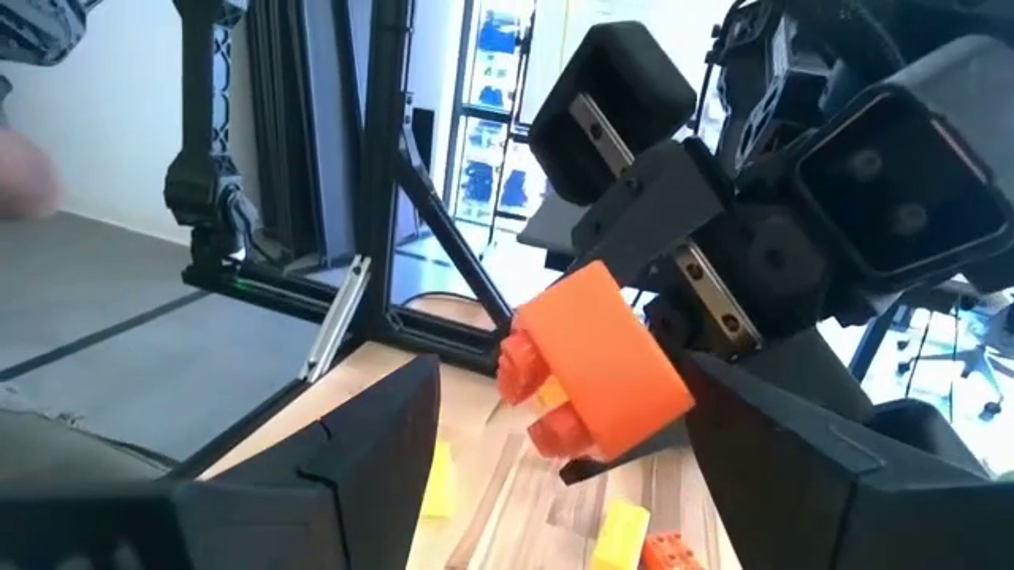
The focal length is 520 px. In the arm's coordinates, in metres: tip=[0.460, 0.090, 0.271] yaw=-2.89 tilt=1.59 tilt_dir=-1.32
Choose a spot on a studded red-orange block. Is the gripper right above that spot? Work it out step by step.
Studded red-orange block: at (579, 341)
Where the gripper would land: (567, 373)
Gap right in the image: about -0.001 m
Gap up in the image: about -0.007 m, ignoring height (the point only appears above the landing spot because of the viewpoint)
Image right, in the arm's axes = (cos(yaw), sin(yaw)) = (cos(-2.89), sin(-2.89)) = (-0.969, -0.249)
Image up, in the arm's axes = (-sin(yaw), cos(yaw)) = (0.249, -0.969)
Move = gap right * image right + gap up * image up = -0.001 * (-0.969, -0.249) + (-0.007) * (0.249, -0.969) = (-0.001, 0.007) m
Target = tip + move = (0.460, 0.090) + (-0.001, 0.007) = (0.459, 0.097) m
Length of the move = sqrt((-0.001)^2 + 0.007^2) = 0.007 m
Lined up (within 0.02 m)? 0.007 < 0.02, so yes
